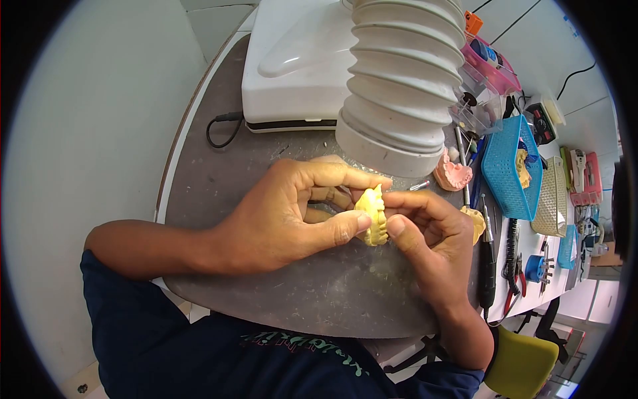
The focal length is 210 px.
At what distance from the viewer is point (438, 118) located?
0.233ft

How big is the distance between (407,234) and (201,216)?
20.1cm

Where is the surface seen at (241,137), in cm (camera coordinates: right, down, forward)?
(-8.4, -7.9, 20.9)

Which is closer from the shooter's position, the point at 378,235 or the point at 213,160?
the point at 378,235

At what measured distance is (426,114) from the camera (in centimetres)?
7.0

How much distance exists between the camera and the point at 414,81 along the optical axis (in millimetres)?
61

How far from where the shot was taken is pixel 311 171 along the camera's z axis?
0.465 ft

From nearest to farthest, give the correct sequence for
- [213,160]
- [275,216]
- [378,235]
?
[275,216] → [378,235] → [213,160]

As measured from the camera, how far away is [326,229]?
131 mm

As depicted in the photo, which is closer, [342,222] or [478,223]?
[342,222]

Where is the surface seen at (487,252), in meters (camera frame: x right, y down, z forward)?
(0.247, 0.064, 0.212)

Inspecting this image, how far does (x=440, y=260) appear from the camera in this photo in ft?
0.443

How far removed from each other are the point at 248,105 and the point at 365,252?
0.613 ft

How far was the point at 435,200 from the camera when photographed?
0.480 ft

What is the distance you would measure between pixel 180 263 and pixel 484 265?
0.366 metres

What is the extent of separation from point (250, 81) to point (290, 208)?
119 mm

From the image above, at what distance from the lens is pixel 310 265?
0.206 m

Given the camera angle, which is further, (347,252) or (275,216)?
(347,252)

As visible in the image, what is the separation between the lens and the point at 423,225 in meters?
0.191

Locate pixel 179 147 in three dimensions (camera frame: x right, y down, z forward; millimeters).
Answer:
(-166, -73, 199)

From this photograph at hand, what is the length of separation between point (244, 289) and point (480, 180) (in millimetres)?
344

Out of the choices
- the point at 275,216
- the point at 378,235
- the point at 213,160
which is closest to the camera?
the point at 275,216

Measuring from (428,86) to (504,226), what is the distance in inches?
13.40
